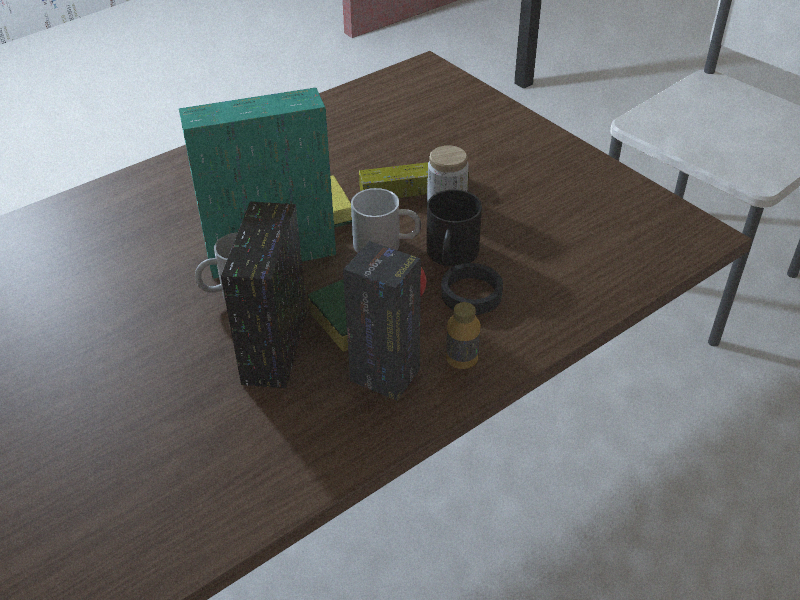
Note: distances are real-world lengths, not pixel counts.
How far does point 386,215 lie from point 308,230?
0.127m

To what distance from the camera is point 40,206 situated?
1.599 metres

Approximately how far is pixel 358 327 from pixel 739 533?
1.103 meters

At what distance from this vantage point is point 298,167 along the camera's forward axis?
1.361 m

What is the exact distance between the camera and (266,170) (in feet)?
4.422

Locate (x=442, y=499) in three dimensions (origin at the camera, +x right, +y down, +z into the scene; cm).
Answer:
(9.1, 42.7, 193.8)

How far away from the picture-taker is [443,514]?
1.910m

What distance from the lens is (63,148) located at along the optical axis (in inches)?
116.10

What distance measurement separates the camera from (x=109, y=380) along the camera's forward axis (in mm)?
1293

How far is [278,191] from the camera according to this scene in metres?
1.379

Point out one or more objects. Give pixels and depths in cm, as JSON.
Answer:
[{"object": "bottle", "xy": [463, 337], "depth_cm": 126.1}, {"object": "box", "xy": [383, 318], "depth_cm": 116.5}]

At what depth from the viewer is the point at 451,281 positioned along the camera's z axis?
1433mm

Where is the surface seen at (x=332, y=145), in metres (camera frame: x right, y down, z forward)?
(-0.129, -0.296, 1.736)

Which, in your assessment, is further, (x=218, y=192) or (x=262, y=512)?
(x=218, y=192)

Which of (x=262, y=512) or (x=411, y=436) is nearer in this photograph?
(x=262, y=512)

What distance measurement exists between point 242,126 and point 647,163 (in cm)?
187.6

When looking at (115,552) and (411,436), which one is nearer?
(115,552)

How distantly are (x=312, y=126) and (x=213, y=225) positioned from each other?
0.721 ft
